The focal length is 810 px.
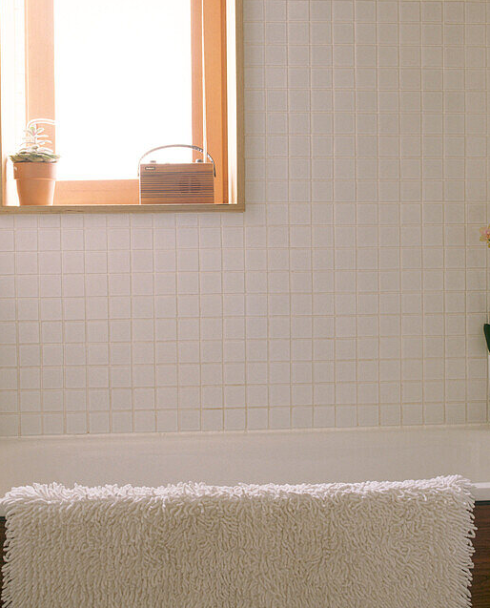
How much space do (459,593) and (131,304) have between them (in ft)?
4.06

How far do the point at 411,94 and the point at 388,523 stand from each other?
4.53ft

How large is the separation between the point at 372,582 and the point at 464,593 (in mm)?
209

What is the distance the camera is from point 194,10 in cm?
271

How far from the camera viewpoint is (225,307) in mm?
2534

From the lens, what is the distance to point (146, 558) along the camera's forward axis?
175cm

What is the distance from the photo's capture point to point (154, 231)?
250 centimetres

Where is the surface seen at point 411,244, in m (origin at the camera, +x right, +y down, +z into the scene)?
(0.53, -0.19, 2.59)

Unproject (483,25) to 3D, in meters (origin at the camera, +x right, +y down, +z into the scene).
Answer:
(0.76, -0.89, 2.57)

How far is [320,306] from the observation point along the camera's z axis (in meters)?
2.57

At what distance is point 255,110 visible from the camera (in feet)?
8.21

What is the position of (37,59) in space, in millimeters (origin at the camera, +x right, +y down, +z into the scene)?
(-698, -821, 2673)

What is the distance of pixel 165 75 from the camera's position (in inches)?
107

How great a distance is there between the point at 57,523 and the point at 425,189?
5.01ft

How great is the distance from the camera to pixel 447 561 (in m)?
1.82

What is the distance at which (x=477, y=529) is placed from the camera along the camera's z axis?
1863 millimetres

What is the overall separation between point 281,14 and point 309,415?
4.11 feet

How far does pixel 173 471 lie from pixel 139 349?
14.9 inches
